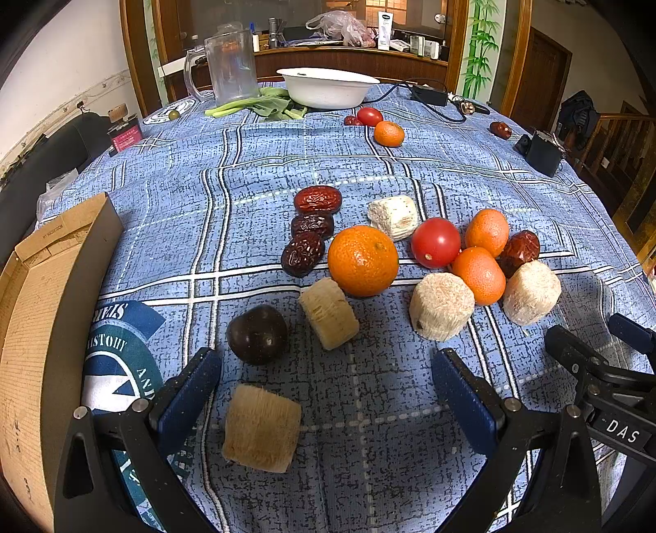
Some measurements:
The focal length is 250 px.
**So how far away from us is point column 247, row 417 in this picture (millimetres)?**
77 millimetres

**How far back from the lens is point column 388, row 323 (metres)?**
0.123 metres

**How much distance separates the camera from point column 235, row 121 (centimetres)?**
29.4 centimetres

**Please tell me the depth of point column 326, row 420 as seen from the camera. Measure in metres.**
0.095 metres

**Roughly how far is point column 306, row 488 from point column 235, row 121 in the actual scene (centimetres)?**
39.7 centimetres

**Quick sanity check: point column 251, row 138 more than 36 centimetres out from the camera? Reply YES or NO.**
NO

